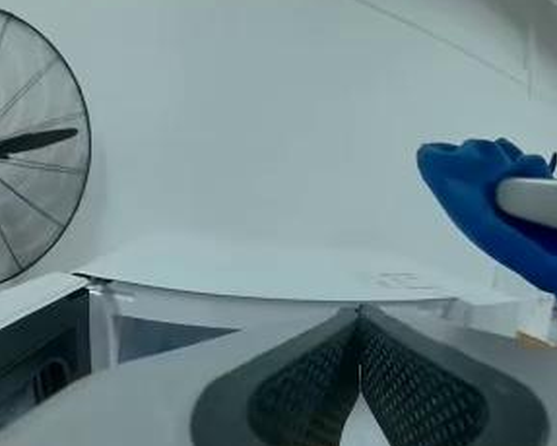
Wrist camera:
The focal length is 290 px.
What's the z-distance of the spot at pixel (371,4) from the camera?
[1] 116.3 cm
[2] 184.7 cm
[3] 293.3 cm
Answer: 1
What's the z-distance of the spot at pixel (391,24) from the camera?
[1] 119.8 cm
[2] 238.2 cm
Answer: 1
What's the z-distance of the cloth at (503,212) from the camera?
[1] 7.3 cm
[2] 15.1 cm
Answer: 2
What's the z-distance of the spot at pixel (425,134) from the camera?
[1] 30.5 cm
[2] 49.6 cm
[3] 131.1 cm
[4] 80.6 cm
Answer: 3
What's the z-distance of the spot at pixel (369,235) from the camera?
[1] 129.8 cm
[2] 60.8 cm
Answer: 1
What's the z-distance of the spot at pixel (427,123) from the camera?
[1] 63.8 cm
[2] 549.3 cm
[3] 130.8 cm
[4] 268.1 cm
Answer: 3
